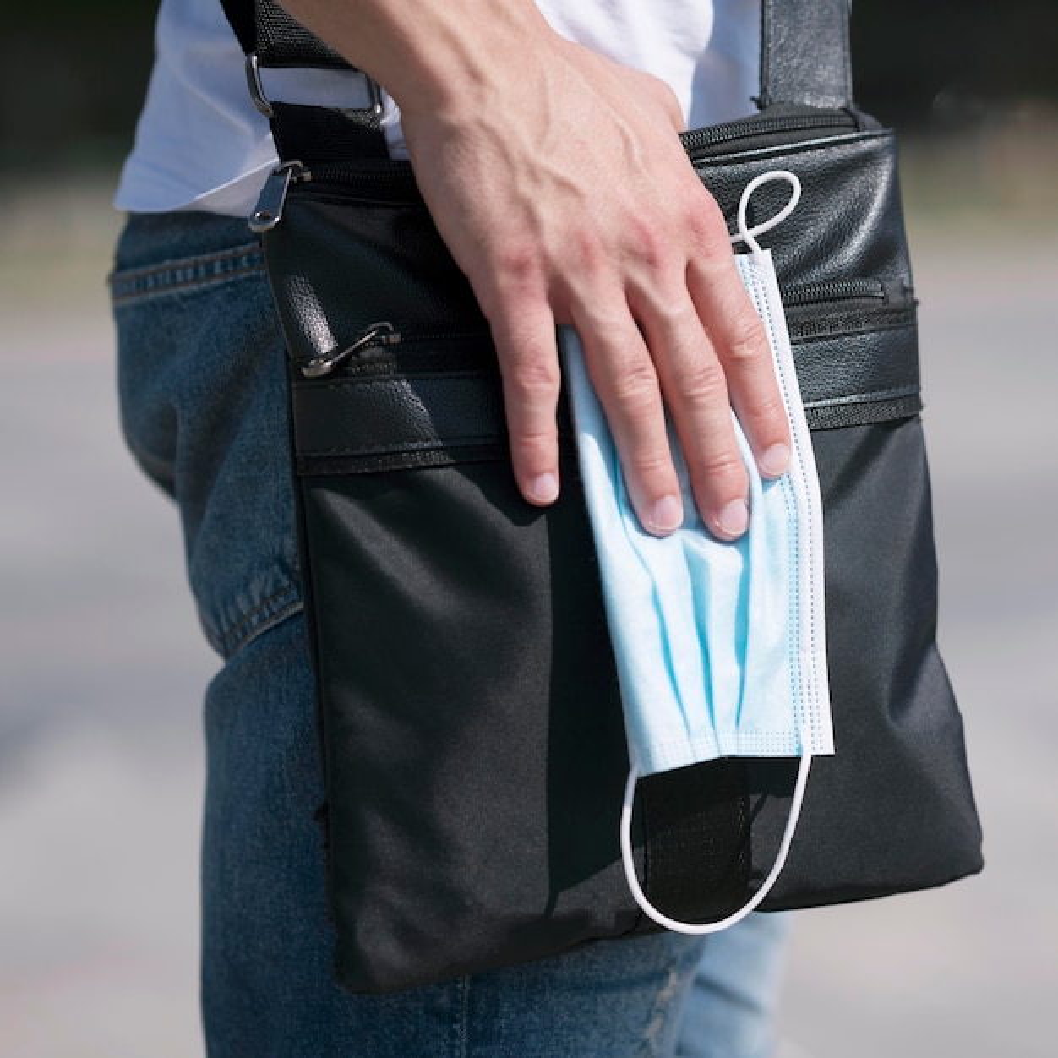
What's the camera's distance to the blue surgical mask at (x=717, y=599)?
Close to 0.843 m.
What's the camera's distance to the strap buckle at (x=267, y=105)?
Close to 0.850 m.
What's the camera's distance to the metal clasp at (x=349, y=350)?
Close to 0.828 m.
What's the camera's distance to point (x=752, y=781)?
Close to 0.861 m.
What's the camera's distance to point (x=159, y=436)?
Close to 0.985 m.
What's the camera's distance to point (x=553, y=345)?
Close to 0.815 m.
